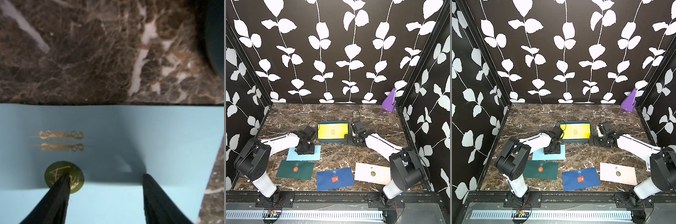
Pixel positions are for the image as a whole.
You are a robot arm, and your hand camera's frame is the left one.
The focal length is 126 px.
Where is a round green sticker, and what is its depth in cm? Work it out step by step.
Pixel: (55, 174)
Edges: (45, 170), (84, 181)
Span in pixels = √((84 − 45)² + (181 − 170)²) = 41 px
True span ≈ 2.9 cm
Distance from the camera = focal length × true span / span in pixels = 126 × 2.9 / 41 = 8.9 cm
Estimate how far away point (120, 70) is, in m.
0.073
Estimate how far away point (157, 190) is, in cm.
7.5
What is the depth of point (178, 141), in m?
0.086
